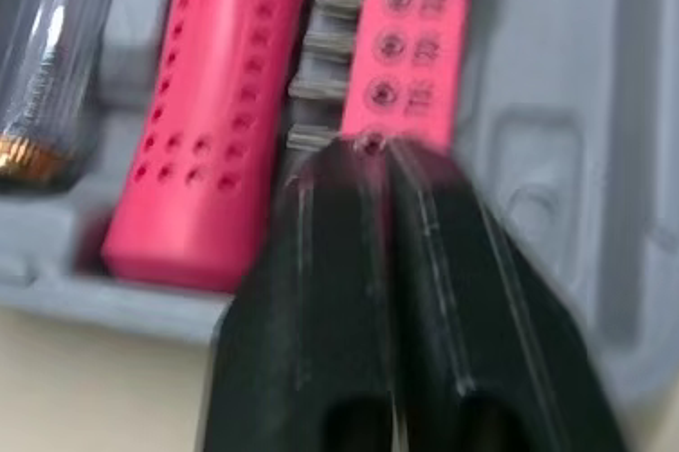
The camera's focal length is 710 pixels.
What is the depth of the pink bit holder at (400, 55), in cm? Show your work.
Actual span ≈ 1.6 cm
Edge pixels: (353, 49), (460, 63)
Span in the image = √((460 - 353)² + (63 - 49)²) = 108 px
Distance = focal length × actual span / span in the image = 710 × 1.6 / 108 = 10.5 cm
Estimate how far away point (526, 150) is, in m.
0.115
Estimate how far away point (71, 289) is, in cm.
9.5
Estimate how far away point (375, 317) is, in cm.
6.0
